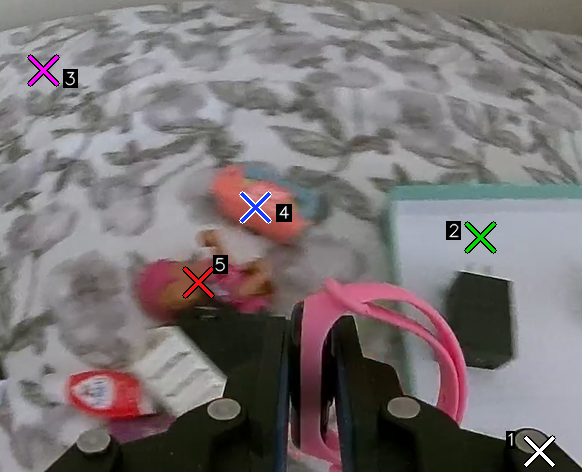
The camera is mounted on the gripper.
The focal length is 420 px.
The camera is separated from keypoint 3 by 392 millimeters.
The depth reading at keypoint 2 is 276 millimeters.
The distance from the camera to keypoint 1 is 60 millimeters.
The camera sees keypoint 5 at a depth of 236 millimeters.
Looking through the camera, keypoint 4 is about 271 millimeters away.
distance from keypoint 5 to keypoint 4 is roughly 65 millimeters
